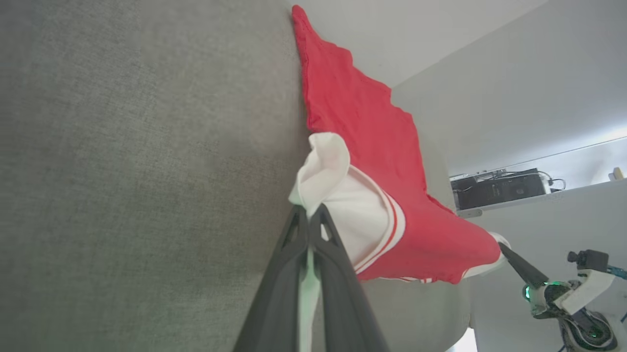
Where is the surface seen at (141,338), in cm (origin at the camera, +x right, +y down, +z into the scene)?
(-9.6, 9.6, 12.9)

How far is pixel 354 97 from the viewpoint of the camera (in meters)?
0.359

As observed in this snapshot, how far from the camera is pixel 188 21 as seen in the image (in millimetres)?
192

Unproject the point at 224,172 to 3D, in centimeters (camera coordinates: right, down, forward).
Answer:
(-6.5, 0.3, 17.9)

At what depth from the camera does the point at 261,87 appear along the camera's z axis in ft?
0.744

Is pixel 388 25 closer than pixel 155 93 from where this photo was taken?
No

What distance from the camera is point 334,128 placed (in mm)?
283

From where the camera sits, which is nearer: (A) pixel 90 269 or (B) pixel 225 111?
(A) pixel 90 269

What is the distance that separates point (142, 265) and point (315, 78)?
24.2 cm

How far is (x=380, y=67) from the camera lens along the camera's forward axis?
2.329 feet

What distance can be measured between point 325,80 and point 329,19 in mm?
354

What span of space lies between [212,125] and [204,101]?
2.0 centimetres

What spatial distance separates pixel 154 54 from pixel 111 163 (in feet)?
0.276

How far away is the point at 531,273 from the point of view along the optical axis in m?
0.380

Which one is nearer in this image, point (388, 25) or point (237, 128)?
point (237, 128)

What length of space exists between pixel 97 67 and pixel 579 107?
119.3 cm

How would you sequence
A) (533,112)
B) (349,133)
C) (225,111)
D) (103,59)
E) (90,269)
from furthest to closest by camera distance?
(533,112) > (349,133) > (225,111) > (103,59) > (90,269)

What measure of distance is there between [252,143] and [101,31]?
0.122 m

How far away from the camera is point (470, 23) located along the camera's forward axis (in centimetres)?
56.6

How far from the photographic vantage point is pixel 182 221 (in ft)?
0.502

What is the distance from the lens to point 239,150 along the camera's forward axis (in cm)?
19.2

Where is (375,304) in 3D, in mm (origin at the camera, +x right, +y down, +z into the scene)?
(73, 159, 276)

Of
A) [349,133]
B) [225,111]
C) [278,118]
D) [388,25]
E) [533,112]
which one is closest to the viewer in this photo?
[225,111]
